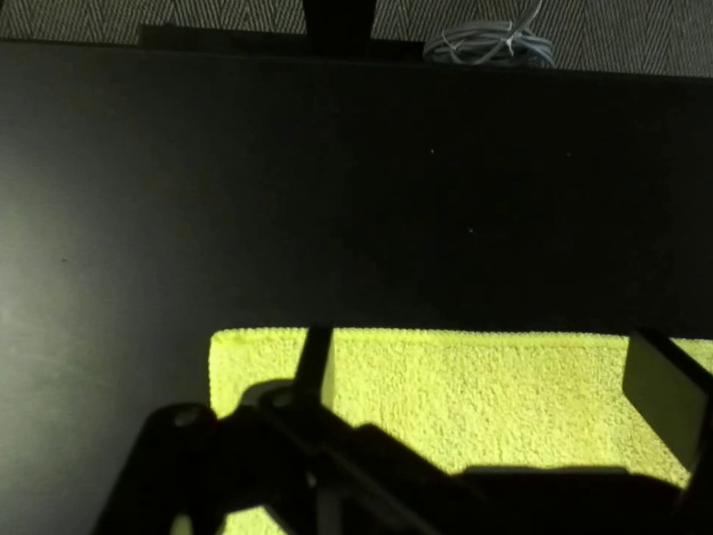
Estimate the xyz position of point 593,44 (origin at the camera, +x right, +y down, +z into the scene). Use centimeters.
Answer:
(39.3, -36.8, 88.9)

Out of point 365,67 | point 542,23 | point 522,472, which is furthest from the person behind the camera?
point 542,23

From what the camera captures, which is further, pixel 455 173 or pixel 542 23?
pixel 542 23

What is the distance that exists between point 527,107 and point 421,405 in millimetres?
133

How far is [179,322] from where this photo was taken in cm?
22.9

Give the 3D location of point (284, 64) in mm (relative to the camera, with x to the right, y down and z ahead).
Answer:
(-28, -79, 215)

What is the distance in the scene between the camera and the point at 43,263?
0.225 meters

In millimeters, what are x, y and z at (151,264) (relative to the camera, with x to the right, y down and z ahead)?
(-84, -1, 226)

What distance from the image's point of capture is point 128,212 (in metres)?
0.223

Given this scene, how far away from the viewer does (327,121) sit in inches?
8.66

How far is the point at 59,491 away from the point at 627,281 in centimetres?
26.0

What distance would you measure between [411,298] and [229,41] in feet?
2.535

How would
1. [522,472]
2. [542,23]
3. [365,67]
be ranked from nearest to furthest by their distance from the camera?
[522,472] → [365,67] → [542,23]

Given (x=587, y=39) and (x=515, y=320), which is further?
(x=587, y=39)

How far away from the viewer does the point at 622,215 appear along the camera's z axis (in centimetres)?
22.8

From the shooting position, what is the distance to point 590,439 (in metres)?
0.240

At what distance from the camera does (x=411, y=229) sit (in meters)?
0.227

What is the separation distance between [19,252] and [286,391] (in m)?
0.164

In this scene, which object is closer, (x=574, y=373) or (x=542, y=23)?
(x=574, y=373)

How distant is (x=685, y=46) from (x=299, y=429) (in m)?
1.047

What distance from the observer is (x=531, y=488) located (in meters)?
0.090

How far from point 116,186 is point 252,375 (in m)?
0.095

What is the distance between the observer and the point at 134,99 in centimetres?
21.7
